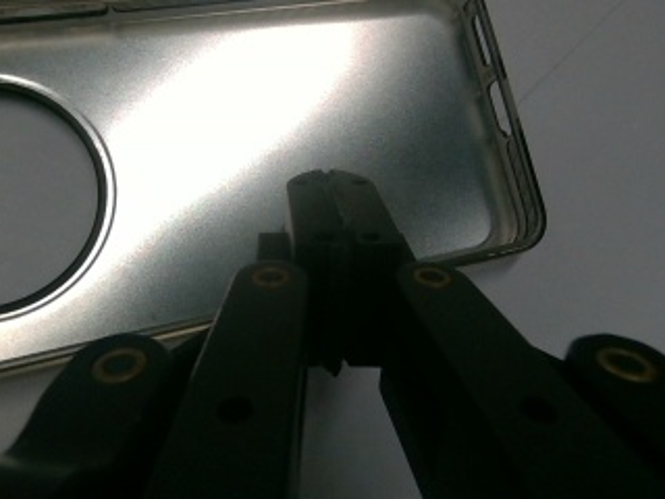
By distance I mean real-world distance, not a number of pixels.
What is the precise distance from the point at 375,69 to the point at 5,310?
0.109 m

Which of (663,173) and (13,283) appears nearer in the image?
(13,283)

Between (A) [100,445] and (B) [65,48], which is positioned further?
(B) [65,48]

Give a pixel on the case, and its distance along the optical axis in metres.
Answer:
[167, 134], 0.108 metres

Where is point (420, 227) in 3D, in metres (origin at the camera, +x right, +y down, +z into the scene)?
(0.023, -0.006, 0.119)

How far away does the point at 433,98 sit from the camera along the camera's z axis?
0.412 feet

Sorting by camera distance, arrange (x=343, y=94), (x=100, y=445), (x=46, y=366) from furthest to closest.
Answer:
(x=343, y=94) → (x=46, y=366) → (x=100, y=445)

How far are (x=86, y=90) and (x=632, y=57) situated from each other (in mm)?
155

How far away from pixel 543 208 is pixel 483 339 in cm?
8.4

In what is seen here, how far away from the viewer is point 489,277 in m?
0.122

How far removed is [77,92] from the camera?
10.5 centimetres

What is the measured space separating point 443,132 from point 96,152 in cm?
8.9

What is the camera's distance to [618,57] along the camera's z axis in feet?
0.462

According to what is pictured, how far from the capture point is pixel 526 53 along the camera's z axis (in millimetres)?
134

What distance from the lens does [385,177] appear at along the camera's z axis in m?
0.119

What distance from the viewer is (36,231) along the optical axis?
0.098m

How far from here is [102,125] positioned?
105 mm

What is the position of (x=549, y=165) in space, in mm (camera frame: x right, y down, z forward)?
(60, -23, 131)
